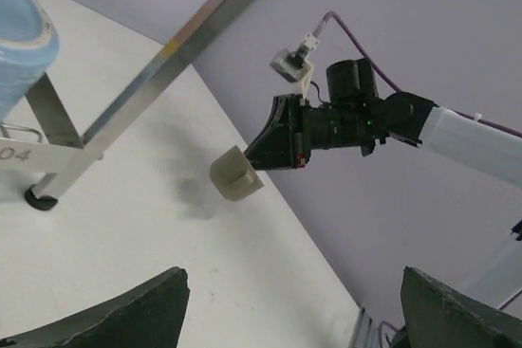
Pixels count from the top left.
Query: how far left or right do the fingers have to go to be in line with the light blue cup
Round it. Reply in plain English.
Result: It comes to 15 cm to the left.
